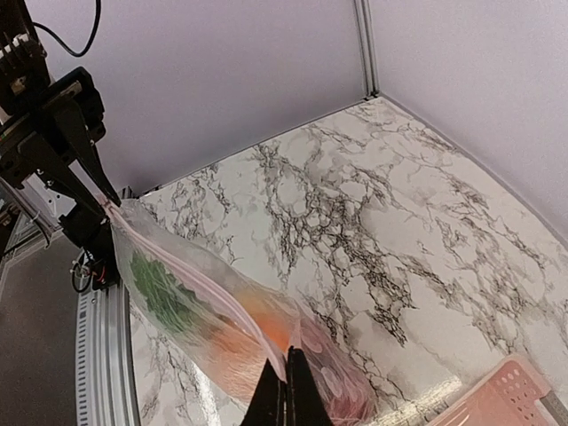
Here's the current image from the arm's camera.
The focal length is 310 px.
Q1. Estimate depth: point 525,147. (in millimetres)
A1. Around 390 mm

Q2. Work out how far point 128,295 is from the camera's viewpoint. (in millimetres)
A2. Around 509 mm

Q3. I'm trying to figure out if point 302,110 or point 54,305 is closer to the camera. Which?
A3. Point 54,305

